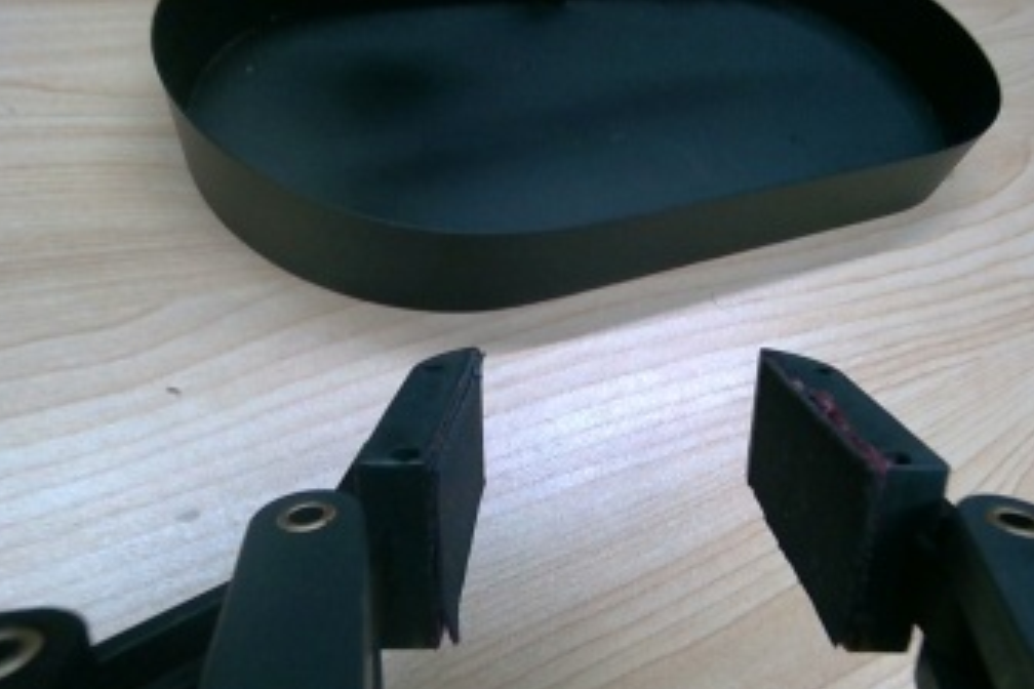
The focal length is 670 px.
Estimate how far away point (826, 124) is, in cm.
26.6
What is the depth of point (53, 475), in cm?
13.4
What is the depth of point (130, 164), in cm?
18.4
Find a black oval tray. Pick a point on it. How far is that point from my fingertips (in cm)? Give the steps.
Where the fingertips would meet: at (611, 410), depth ≈ 11.4 cm
Black oval tray: at (469, 155), depth ≈ 21.1 cm
Forward = object depth - fingertip depth = 21.1 - 11.4 = 9.7 cm
Right of the fingertips ≈ -3.7 cm
Down from the fingertips ≈ -7.4 cm
Straight-line distance = √(forward² + right² + down²) = √(9.7² + (-3.7)² + (-7.4)²) = 12.7 cm
